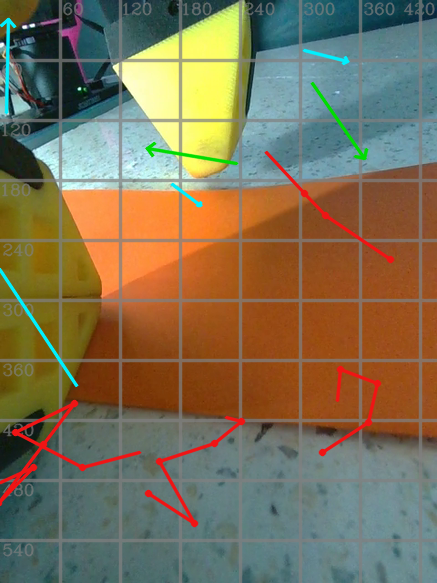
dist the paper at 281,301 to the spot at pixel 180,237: 4.8 centimetres
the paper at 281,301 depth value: 8.3 centimetres
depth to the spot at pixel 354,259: 9.1 centimetres
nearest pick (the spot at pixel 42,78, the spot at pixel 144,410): The spot at pixel 144,410
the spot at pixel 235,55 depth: 13.0 centimetres
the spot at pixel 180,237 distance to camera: 11.7 centimetres
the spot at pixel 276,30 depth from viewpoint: 56.7 centimetres
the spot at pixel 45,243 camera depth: 7.2 centimetres
